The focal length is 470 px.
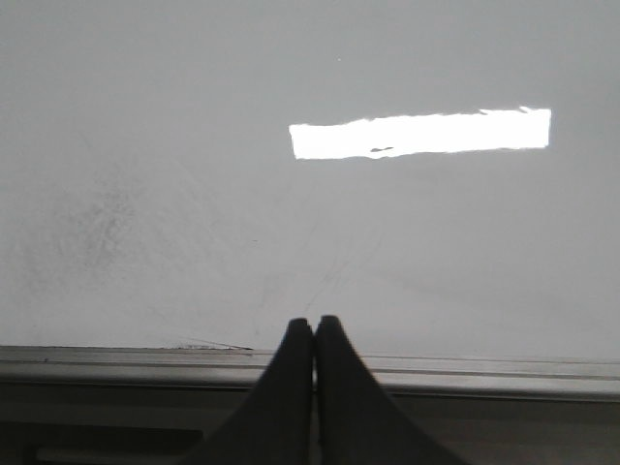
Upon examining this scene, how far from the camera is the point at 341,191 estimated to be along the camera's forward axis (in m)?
0.309

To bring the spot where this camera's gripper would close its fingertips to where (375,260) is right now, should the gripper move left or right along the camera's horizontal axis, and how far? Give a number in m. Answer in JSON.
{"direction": "right", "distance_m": 0.037}

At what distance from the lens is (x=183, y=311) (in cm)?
30.2

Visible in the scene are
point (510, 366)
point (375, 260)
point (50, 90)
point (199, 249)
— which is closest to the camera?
point (510, 366)

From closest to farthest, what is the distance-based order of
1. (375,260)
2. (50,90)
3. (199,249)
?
1. (375,260)
2. (199,249)
3. (50,90)

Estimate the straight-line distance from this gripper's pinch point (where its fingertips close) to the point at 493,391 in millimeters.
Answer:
177

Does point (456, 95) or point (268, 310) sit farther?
point (456, 95)

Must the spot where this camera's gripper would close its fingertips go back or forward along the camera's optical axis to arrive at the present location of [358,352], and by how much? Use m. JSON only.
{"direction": "forward", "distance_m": 0.160}

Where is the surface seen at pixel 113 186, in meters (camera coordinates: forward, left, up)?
(0.339, 0.142, 0.026)

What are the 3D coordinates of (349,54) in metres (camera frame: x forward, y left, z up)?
(0.337, -0.025, 0.119)

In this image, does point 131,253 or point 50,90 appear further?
point 50,90

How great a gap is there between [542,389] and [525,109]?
169mm

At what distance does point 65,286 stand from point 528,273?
294 mm

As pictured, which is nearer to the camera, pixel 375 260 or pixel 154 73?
pixel 375 260

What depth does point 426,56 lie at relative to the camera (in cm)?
32.6

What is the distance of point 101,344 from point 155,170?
12.2 centimetres

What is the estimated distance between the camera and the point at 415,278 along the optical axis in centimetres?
28.5

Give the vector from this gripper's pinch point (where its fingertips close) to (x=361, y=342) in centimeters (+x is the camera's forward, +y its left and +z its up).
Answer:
(16.1, -2.7, -3.9)

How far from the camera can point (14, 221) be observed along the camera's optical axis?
13.55 inches

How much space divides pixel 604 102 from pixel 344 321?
0.692 ft

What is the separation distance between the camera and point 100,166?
34.6cm

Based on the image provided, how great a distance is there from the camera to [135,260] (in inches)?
12.55

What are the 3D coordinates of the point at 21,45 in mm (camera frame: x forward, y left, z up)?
(394, 241, 146)

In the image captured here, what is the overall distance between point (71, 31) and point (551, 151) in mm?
373

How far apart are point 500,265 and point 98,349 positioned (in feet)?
0.829

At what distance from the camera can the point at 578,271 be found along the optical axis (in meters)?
0.271

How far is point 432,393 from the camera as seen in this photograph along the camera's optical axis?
0.262m
